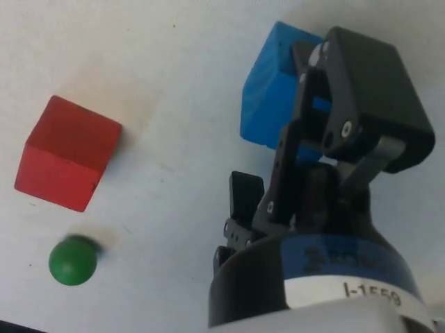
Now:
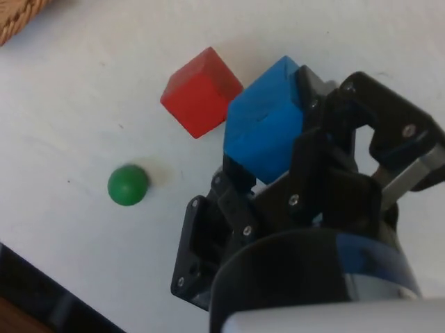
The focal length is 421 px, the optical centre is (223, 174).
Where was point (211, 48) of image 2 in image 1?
[54, 97]
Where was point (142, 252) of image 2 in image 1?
[143, 305]
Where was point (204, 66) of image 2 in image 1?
[33, 134]
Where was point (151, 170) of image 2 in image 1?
[95, 235]
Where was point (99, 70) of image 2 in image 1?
out of view
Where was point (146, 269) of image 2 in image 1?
[158, 318]
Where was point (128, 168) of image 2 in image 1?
[63, 243]
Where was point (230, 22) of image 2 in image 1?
[54, 61]
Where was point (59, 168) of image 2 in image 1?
[11, 256]
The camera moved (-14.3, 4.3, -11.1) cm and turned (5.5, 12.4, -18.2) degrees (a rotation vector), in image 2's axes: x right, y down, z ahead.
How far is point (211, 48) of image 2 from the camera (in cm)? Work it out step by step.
In image 1: (54, 97)
Lens distortion: small
Without the rotation = (54, 97) rotated by (-5.5, -12.4, 18.2) degrees = (-26, 63)
Disparity in x = -26 - 211 = -237 px
Pixels from centre = -26 - 223 = -249 px
Depth = (focal length * move right - pixels from centre * move ahead) / disparity = (421 * (-14.3) - (-249) * (-11.1)) / (-237) = (-6020.3 - 2763.9) / (-237) = -8784.2 / (-237) = 37.1 cm
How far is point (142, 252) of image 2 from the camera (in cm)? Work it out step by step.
In image 1: (143, 305)
Lens distortion: small
Without the rotation = (143, 305) rotated by (-5.5, -12.4, 18.2) degrees = (-10, 312)
Disparity in x = -10 - 142 = -152 px
Pixels from centre = -10 - 223 = -233 px
Depth = (focal length * move right - pixels from centre * move ahead) / disparity = (421 * (-14.3) - (-233) * (-11.1)) / (-152) = (-6020.3 - 2586.3) / (-152) = -8606.6 / (-152) = 56.6 cm
